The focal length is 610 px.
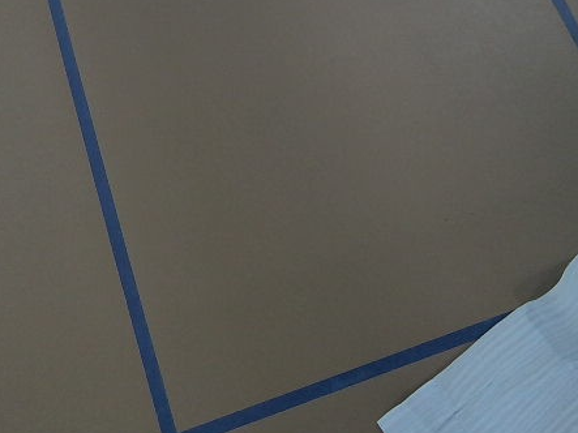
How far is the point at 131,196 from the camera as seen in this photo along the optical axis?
0.46 metres

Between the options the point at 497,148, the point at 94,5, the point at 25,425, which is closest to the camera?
the point at 25,425

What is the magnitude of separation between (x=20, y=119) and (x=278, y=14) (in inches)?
8.85

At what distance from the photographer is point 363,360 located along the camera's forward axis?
43.2cm

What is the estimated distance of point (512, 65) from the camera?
0.49 m

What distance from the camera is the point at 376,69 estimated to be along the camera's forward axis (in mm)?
486

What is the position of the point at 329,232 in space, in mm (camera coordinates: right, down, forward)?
(30, 12, 454)

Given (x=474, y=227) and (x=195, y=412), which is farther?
(x=474, y=227)

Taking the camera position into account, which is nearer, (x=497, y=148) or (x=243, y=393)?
(x=243, y=393)

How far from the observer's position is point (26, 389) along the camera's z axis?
42.8 cm

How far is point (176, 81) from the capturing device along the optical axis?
0.48 meters

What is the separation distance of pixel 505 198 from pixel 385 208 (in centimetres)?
9.1

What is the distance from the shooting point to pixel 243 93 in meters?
0.48

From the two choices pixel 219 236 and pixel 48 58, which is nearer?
pixel 219 236

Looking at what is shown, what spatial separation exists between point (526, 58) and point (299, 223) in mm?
231

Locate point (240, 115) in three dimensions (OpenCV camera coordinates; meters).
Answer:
(-0.038, -0.080, 0.477)

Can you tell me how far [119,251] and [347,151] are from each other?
0.19m

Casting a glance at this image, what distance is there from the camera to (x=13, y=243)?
45.3 cm

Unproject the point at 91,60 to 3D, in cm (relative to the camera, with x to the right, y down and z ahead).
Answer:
(-16.1, -12.7, 48.9)

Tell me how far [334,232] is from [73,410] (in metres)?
0.22

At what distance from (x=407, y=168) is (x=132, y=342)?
0.24 m

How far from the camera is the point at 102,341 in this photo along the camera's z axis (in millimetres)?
436

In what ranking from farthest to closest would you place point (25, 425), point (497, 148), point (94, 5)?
point (94, 5) → point (497, 148) → point (25, 425)
